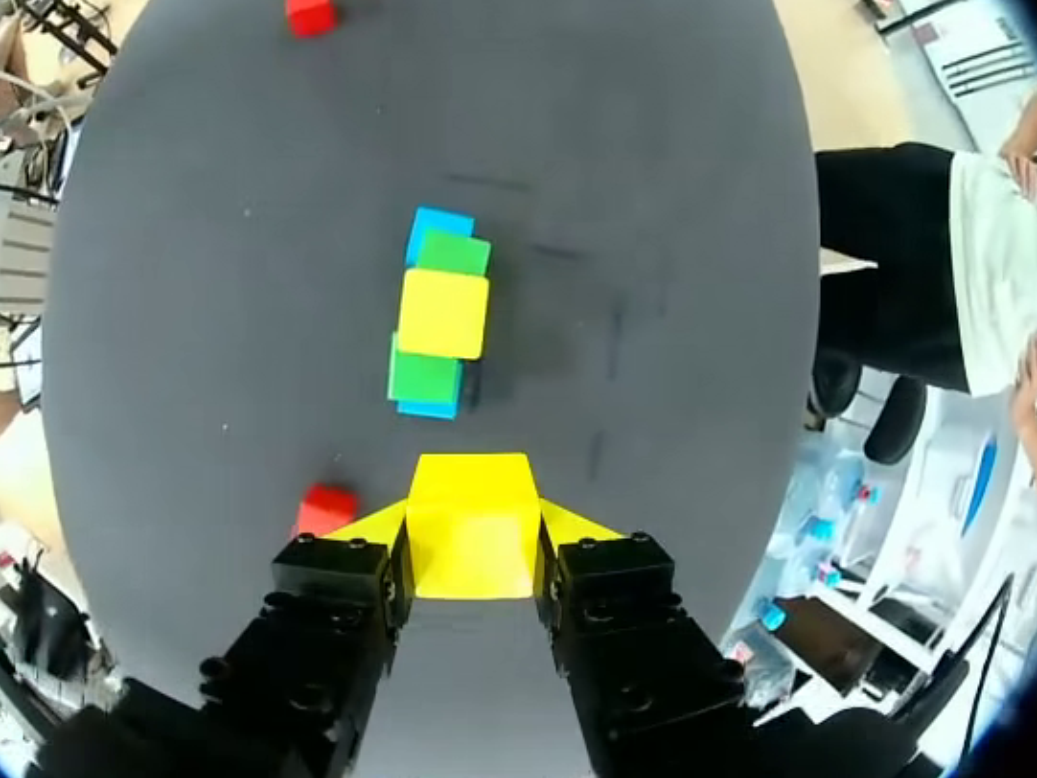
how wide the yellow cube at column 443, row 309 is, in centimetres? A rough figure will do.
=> 3 cm.
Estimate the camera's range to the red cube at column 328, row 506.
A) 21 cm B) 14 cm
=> A
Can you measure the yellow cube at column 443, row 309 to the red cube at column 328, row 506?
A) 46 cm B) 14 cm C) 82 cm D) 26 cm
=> B
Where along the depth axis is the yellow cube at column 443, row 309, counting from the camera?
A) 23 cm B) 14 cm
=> B
